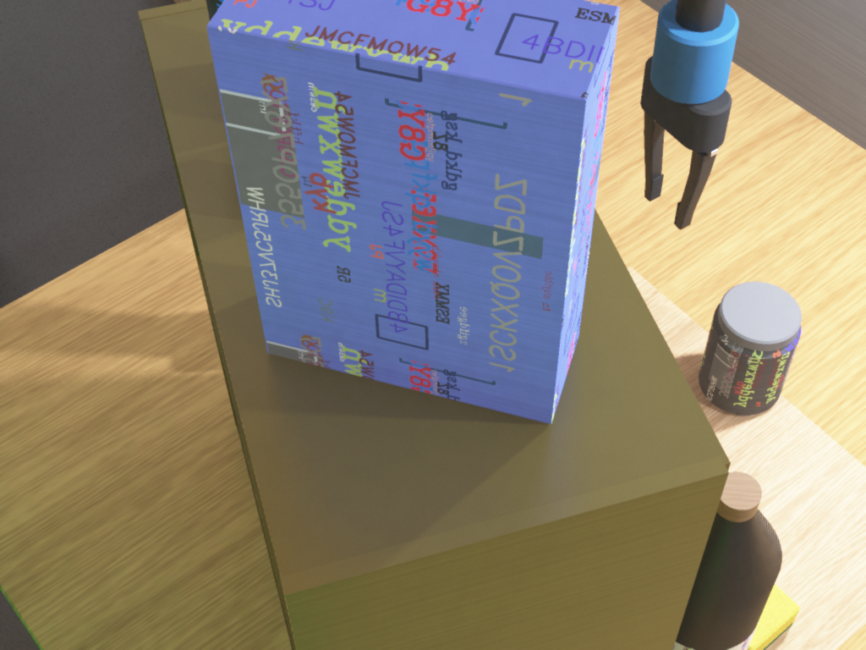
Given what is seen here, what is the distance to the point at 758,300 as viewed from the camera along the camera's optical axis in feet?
3.93

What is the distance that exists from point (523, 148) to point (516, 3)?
0.06m

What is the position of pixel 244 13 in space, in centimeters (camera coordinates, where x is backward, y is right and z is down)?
(-52.2, -7.8, -12.8)

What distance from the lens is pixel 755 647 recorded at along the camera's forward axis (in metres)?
1.07

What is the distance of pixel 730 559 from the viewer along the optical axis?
86.5 cm

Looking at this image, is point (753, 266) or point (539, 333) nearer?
point (539, 333)

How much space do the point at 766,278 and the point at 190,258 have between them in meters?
0.63

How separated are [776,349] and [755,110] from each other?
0.47 meters

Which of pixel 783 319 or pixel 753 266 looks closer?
pixel 783 319

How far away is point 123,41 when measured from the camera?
2.66 m

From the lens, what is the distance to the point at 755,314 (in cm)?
118.8

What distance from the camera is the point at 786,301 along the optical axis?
1197 millimetres

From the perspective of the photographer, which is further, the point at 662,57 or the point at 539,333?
the point at 662,57

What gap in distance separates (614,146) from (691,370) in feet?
1.10

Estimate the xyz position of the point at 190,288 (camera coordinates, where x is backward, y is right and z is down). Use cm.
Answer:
(-137.4, -26.3, -4.0)

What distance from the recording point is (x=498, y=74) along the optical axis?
49.6 centimetres

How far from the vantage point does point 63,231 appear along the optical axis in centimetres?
231.8

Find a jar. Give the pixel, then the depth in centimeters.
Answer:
[750, 348], 117.7 centimeters
